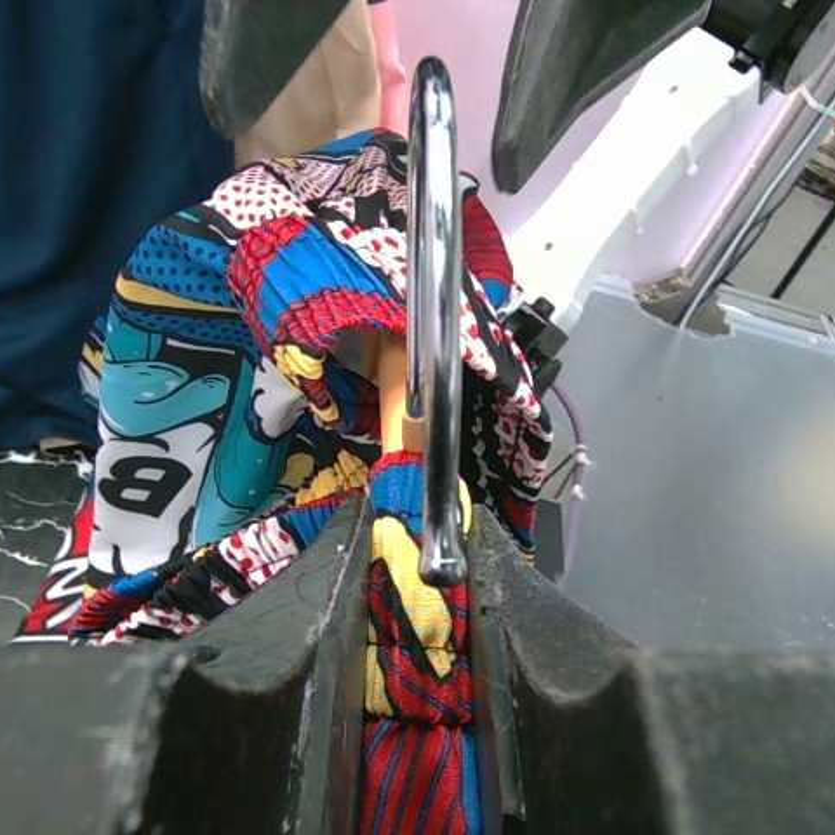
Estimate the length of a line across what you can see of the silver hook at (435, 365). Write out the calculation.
Physical size ~ 8.6 cm
Edges: (434, 58), (437, 585)
Size in the image = sqrt((437 - 434)**2 + (585 - 58)**2) = 527 px
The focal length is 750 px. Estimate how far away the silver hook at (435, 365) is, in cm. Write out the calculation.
Distance = focal length * physical size / size in the image = 750 * 8.6 / 527 = 12.2 cm
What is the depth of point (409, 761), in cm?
10.4
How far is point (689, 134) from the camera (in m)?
0.460
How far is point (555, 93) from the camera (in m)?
0.133
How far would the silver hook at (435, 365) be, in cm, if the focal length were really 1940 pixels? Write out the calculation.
Distance = focal length * physical size / size in the image = 1940 * 8.6 / 527 = 31.7 cm
